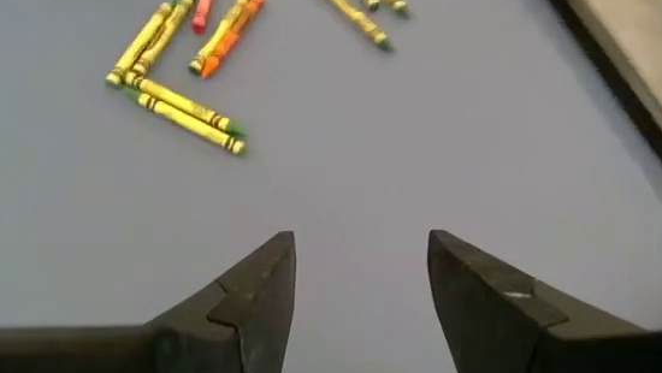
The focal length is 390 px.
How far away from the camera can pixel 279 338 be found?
84 millimetres

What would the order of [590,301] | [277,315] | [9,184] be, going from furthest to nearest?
[590,301] → [9,184] → [277,315]

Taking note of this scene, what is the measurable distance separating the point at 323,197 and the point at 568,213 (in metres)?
0.19

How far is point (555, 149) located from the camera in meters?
0.32

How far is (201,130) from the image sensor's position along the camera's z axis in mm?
261

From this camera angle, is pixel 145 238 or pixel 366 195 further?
pixel 366 195

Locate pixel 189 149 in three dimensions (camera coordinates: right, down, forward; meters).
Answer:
(-0.095, -0.025, 0.262)

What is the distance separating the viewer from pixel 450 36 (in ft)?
1.12

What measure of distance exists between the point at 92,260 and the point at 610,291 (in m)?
0.35

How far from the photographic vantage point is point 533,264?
0.28m

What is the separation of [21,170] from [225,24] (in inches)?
6.62

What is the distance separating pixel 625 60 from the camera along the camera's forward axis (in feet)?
1.15

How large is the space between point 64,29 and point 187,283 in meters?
0.20

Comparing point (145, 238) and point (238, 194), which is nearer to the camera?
point (145, 238)

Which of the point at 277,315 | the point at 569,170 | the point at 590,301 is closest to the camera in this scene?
the point at 277,315

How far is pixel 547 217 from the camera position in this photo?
295mm

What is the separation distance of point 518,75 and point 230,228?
10.75 inches

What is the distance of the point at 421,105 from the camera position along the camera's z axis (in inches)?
12.23

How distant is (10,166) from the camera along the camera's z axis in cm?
23.7

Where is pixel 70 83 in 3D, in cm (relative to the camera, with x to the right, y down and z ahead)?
(-17.7, -7.0, 26.3)

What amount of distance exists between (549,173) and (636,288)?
101 mm

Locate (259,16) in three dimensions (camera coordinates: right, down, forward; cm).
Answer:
(-5.7, -13.6, 31.2)

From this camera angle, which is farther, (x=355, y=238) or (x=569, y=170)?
(x=569, y=170)
